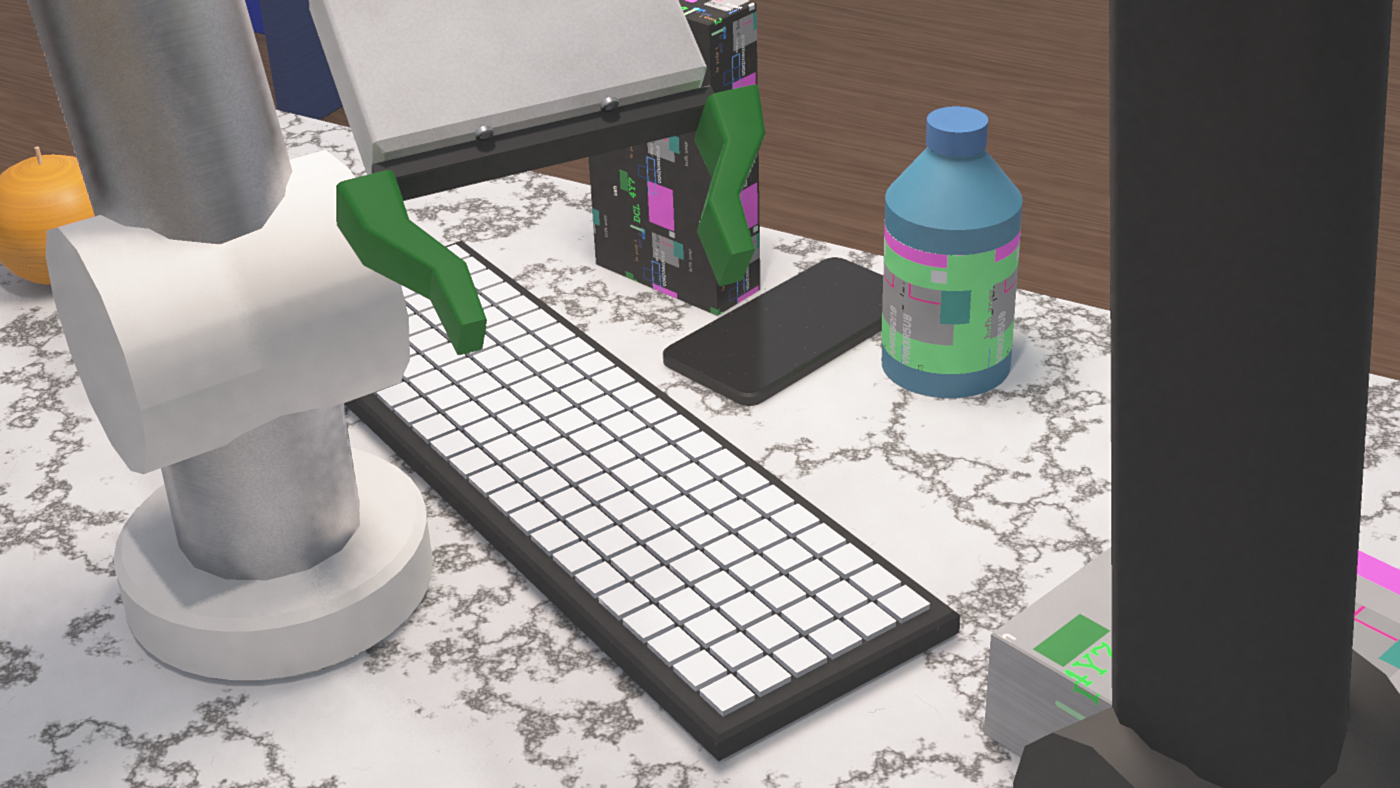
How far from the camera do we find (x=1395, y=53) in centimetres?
316.0

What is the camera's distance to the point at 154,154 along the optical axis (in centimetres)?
72.6

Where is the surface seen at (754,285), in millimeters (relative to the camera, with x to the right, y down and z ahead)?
(31, -62, 1071)

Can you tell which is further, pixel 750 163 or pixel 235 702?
pixel 235 702

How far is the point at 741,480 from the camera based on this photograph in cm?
89.4

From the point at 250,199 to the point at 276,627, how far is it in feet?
0.595

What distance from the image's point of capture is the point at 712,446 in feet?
3.013

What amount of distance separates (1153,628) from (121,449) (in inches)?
18.01

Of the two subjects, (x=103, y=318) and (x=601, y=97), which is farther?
(x=103, y=318)

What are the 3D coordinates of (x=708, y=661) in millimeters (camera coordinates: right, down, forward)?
(4, 112, 786)

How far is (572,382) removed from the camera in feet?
3.189

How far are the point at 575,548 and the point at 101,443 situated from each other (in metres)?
0.279

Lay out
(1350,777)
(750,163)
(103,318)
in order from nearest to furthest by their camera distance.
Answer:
(750,163)
(1350,777)
(103,318)

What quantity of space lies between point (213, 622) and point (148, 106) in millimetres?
218

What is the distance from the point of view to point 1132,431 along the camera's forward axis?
1.588 feet

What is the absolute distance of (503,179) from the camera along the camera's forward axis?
1.207 metres

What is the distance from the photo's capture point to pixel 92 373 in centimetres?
77.8
